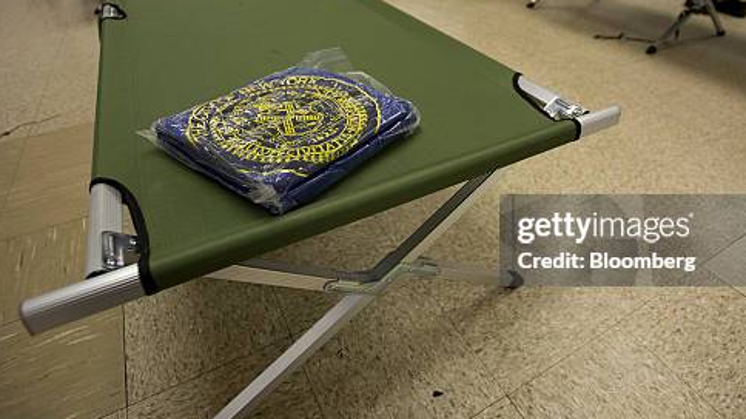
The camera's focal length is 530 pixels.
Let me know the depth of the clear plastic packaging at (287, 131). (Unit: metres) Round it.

Depth: 0.68 metres.

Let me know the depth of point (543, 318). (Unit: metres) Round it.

Depth: 0.96 metres.

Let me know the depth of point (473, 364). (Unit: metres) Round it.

Depth: 0.88 metres.

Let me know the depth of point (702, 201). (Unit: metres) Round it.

Depth: 1.20 metres.

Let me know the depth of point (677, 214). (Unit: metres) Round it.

Depth: 1.18 metres.

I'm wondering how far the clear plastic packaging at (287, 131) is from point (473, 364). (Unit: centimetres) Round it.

My estimate is 51 centimetres.

